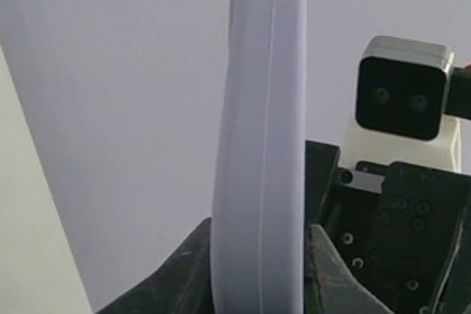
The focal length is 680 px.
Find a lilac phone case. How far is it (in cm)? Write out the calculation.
Position in the image: (260, 135)
Endpoints: (210, 234), (304, 235)
Size in the image = sqrt((304 - 210)**2 + (235 - 234)**2) = 94 px
Physical size ~ 1.3 cm
Depth = focal length * physical size / size in the image = 680 * 1.3 / 94 = 9.4 cm
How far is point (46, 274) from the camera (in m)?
0.690
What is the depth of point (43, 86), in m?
0.826
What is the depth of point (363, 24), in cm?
82.9
